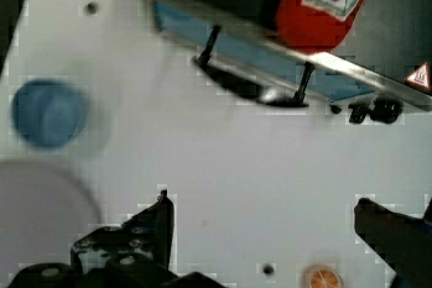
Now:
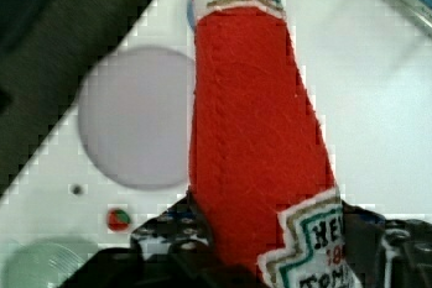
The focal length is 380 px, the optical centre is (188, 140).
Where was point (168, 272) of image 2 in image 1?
on the gripper
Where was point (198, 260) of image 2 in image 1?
on the gripper
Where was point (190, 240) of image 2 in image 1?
on the gripper
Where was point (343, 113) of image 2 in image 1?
out of view
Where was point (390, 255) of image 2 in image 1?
on the gripper
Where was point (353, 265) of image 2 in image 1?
on the gripper
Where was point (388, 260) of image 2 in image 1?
on the gripper
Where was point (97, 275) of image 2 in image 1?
on the gripper
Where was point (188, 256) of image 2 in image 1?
on the gripper
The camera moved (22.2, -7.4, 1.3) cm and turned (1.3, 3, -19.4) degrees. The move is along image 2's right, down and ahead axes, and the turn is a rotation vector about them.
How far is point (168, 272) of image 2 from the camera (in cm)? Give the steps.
Same point in image 1: it moves with the camera, so can't triangulate
Estimated depth ≈ 10.4 cm
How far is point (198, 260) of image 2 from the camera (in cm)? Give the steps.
Same point in image 1: it moves with the camera, so can't triangulate
Estimated depth ≈ 10.2 cm
